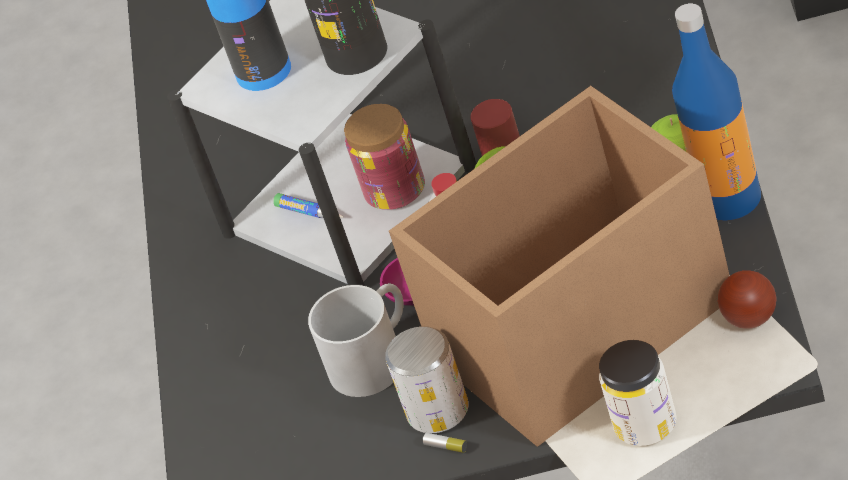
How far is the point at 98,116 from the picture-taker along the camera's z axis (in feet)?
16.897

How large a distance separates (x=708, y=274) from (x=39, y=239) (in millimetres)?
1900

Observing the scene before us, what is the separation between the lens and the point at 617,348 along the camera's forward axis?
322.5 centimetres

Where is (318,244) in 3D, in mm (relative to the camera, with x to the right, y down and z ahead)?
(-130, 6, 3590)

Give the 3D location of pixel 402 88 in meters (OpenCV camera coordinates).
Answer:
(-0.028, -0.196, 3.773)

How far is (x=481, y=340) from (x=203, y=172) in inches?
20.16

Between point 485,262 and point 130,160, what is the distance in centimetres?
177.0

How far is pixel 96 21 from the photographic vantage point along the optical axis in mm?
5338

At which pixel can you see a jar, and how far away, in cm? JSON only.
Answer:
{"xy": [637, 393], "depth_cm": 319.6}

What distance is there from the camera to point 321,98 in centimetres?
342.7

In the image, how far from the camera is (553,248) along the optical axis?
3446 mm

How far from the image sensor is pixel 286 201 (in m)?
3.633

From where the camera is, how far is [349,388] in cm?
340.8

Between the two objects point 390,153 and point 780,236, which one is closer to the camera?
point 390,153

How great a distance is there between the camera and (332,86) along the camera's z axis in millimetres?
3437

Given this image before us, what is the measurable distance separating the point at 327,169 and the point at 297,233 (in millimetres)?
111

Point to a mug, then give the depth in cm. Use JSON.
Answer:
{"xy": [355, 337], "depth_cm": 346.8}

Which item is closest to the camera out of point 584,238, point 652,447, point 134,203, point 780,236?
point 652,447

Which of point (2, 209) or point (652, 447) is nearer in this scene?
point (652, 447)
